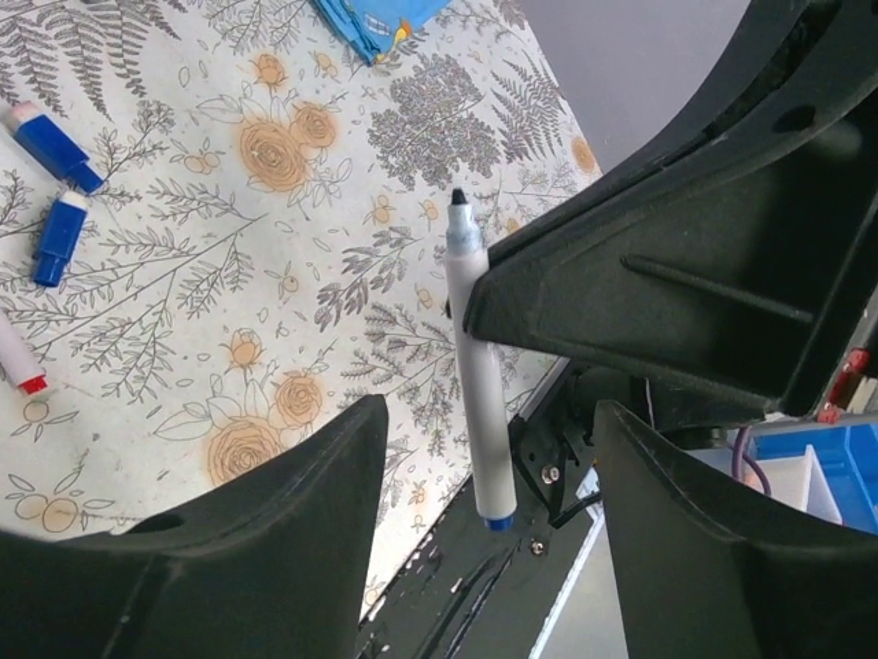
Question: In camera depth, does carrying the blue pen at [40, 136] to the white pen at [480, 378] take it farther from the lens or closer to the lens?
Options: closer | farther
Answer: closer

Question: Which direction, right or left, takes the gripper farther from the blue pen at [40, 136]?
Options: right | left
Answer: right

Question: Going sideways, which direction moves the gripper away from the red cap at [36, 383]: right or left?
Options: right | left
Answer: right

